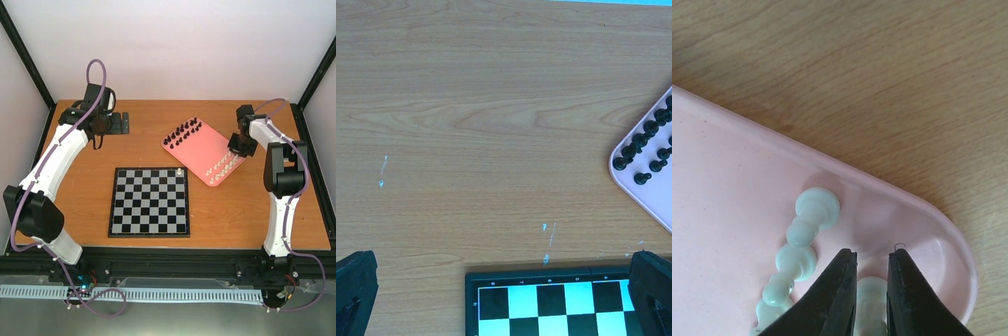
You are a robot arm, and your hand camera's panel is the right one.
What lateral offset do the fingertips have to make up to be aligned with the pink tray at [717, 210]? 6.1 cm left or so.
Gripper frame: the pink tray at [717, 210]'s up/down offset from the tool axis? Go 1.1 cm up.
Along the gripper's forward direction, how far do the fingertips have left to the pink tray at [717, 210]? 1.6 cm along the approach axis.
